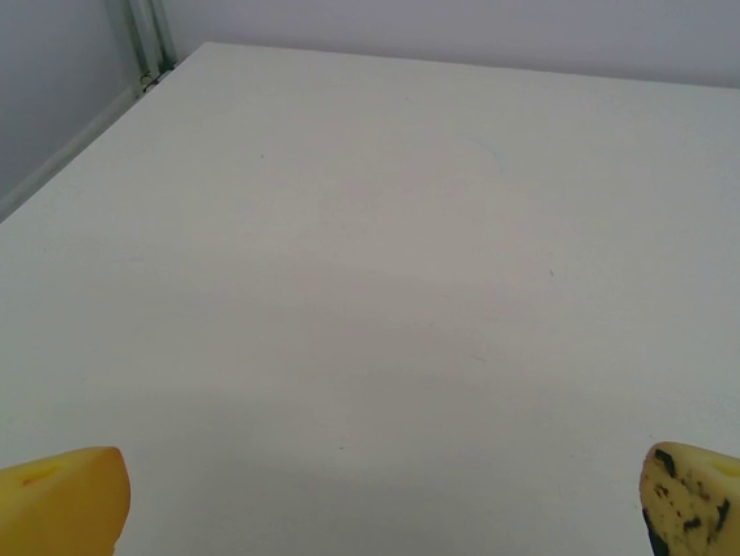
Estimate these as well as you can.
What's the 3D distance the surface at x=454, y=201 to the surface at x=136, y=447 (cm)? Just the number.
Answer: 19.5
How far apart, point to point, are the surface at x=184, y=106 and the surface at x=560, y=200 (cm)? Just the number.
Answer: 26.2
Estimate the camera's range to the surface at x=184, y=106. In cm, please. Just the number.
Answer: 36.2
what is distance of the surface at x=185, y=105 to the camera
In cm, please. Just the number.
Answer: 36.4
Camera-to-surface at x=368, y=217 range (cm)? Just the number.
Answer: 27.5
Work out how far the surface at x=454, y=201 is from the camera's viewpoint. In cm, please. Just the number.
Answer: 28.4
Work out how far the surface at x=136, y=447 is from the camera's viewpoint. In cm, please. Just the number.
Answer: 18.2
